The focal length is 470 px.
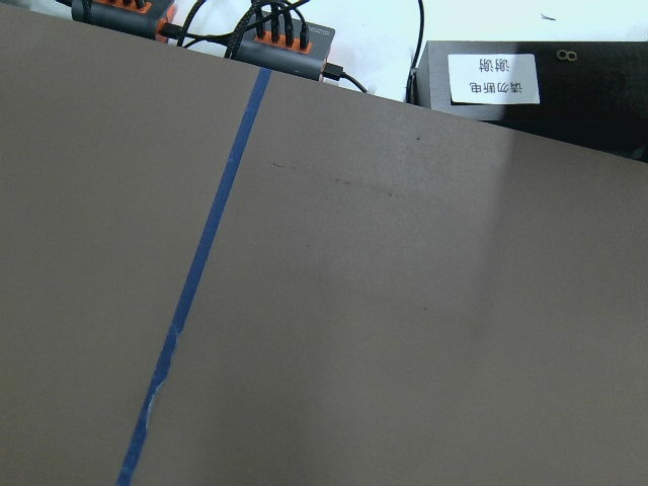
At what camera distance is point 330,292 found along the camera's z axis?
1.160 ft

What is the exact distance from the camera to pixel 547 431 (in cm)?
33.6

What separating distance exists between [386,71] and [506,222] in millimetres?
226

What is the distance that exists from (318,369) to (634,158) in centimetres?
35.6

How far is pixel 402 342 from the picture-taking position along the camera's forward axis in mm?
347

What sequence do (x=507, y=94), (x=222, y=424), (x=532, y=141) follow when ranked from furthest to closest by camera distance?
(x=507, y=94) → (x=532, y=141) → (x=222, y=424)

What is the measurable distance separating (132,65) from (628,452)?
0.484 meters

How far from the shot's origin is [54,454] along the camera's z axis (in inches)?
12.91

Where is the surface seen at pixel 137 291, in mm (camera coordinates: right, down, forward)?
(-141, 37, 352)

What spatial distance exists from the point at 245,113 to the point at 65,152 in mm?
147

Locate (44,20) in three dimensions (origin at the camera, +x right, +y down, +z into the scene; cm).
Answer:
(-24.0, -18.8, 39.7)

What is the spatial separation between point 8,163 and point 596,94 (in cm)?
50.7

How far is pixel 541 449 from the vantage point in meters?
0.333

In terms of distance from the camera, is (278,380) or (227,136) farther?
(227,136)

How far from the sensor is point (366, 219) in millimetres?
366

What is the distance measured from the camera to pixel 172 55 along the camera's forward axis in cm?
39.2

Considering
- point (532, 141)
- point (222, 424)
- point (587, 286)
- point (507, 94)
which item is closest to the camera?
point (222, 424)

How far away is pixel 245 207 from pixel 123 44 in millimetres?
178

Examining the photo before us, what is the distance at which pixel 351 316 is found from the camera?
350 millimetres

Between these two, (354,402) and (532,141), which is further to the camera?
(532,141)

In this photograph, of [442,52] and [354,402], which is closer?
[354,402]

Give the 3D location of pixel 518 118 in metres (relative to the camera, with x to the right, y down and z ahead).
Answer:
(0.174, -0.110, 0.420)

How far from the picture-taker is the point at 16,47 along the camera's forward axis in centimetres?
39.2
